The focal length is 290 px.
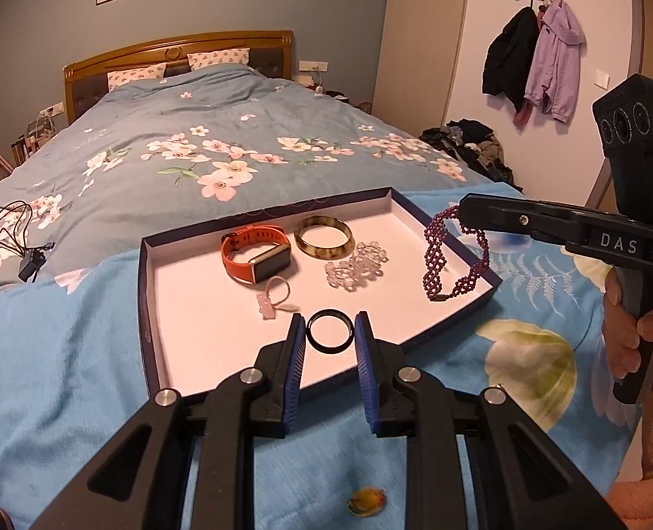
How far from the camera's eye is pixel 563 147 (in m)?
1.03

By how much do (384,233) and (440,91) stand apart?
1.96 metres

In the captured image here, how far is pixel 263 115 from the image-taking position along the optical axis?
3.255 ft

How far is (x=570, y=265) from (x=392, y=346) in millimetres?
405

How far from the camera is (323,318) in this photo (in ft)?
0.47

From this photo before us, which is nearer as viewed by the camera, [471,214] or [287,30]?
[471,214]

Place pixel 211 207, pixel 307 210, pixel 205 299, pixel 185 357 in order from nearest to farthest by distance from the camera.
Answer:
pixel 185 357 < pixel 205 299 < pixel 307 210 < pixel 211 207

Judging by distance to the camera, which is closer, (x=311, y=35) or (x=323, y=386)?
(x=323, y=386)

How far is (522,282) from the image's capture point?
11.05 inches

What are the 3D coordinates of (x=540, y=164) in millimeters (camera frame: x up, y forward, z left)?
(549, 1197, -1214)

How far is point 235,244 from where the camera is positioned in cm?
27.0

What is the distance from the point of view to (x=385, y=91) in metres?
2.17

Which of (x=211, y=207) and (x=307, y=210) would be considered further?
(x=211, y=207)

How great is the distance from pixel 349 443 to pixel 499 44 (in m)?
1.86

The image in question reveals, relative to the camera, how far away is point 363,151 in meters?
0.77

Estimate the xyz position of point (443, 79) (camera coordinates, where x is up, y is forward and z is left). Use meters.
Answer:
(1.315, 1.598, -0.844)

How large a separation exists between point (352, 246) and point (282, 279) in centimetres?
8.5

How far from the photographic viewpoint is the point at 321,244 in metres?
0.29

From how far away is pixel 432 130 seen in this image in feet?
5.19

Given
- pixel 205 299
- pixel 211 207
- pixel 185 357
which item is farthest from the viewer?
pixel 211 207

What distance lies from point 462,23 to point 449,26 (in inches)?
4.62

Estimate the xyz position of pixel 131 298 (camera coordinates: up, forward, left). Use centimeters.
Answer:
(-3.3, 21.2, 17.6)

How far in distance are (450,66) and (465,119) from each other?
469 mm
